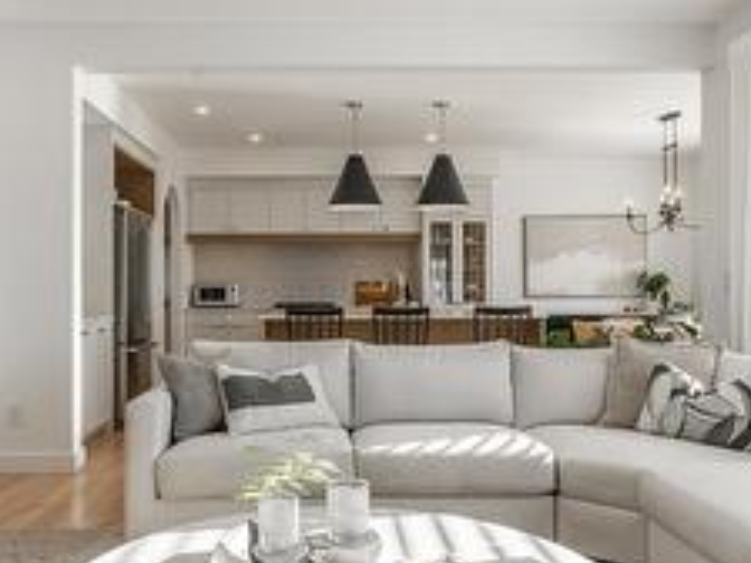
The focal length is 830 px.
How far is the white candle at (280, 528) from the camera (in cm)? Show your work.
Endpoints: (276, 495), (276, 553)
Real size ≈ 12.3 cm
Size in pixels = 553 - 495 = 58 px
Distance from the camera = focal length × real size / size in pixels = 830 × 12.3 / 58 = 176.0 cm
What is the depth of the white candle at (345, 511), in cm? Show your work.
Endpoints: (349, 479), (349, 536)
Real size ≈ 13.0 cm
Size in pixels = 536 - 479 = 57 px
Distance from the camera = focal length × real size / size in pixels = 830 × 13.0 / 57 = 189.3 cm
